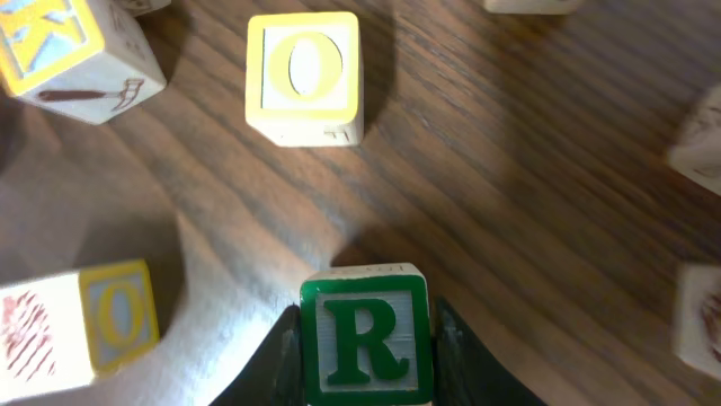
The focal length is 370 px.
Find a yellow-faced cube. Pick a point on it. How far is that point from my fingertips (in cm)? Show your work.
Where the fingertips would meet: at (356, 335), depth ≈ 9.5 cm
Yellow-faced cube: at (79, 325), depth ≈ 9.5 cm
Forward = object depth - fingertip depth = 9.5 - 9.5 = 0.0 cm
Right of the fingertips ≈ -7.3 cm
Down from the fingertips ≈ -0.2 cm
Straight-line distance = √(forward² + right² + down²) = √(0.0² + (-7.3)² + (-0.2)²) = 7.3 cm
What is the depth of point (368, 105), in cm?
12.4
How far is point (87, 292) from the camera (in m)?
0.098
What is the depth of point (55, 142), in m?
0.130
